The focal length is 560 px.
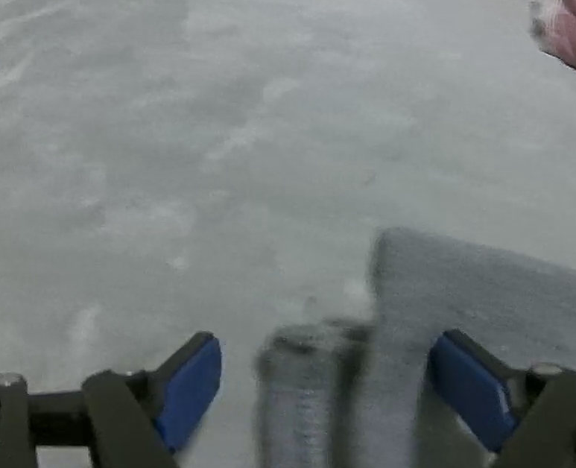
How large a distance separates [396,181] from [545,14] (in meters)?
0.323

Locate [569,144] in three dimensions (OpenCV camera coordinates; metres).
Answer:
(0.179, -0.056, 0.320)

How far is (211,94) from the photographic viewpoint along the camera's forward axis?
269 mm

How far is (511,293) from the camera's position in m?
0.176

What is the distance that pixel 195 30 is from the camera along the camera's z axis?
31.0 centimetres

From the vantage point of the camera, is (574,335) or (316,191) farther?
(316,191)

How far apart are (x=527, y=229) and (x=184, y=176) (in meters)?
0.162

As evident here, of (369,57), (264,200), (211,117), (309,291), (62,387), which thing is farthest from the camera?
(369,57)

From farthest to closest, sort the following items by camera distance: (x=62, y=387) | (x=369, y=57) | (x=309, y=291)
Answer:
1. (x=369, y=57)
2. (x=309, y=291)
3. (x=62, y=387)

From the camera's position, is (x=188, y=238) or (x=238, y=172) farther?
(x=238, y=172)

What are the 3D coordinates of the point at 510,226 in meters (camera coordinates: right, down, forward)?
(0.106, -0.003, 0.250)

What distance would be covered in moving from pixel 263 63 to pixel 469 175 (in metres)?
0.129

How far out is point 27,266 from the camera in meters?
0.179

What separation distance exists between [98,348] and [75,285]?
26 mm

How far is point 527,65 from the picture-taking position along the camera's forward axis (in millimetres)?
395

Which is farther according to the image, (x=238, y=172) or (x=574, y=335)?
(x=238, y=172)

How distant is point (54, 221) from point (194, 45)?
0.149m

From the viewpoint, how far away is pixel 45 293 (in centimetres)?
17.4

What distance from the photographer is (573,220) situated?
0.265 metres

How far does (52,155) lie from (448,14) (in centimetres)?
35.3

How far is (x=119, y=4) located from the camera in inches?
12.15

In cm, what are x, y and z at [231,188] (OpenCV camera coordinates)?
(-2.3, -1.9, 22.7)

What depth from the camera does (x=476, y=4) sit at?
1.550ft
